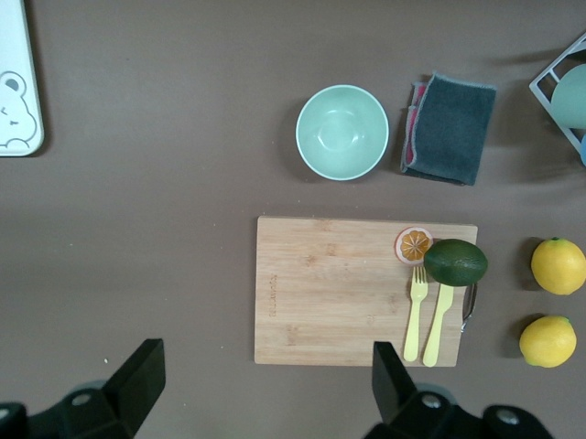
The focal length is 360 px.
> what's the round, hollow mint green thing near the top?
it's a bowl.
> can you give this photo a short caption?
kitchen items and fruit on a grey table
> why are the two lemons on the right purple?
they aren't purple, both lemons are yellow.
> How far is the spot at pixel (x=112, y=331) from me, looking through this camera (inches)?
22 in.
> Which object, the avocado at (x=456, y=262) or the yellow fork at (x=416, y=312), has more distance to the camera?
The yellow fork.
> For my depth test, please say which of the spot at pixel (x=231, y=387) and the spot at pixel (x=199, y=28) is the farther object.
The spot at pixel (x=231, y=387).
